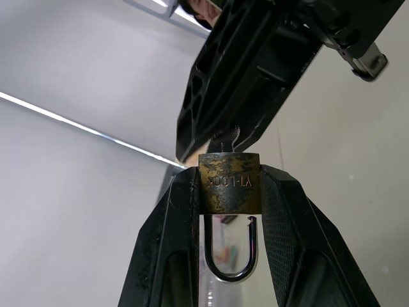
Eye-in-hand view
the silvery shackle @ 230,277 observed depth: 102 millimetres
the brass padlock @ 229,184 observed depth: 94 millimetres
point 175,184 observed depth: 80 millimetres
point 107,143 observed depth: 899 millimetres
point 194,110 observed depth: 102 millimetres
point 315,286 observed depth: 59 millimetres
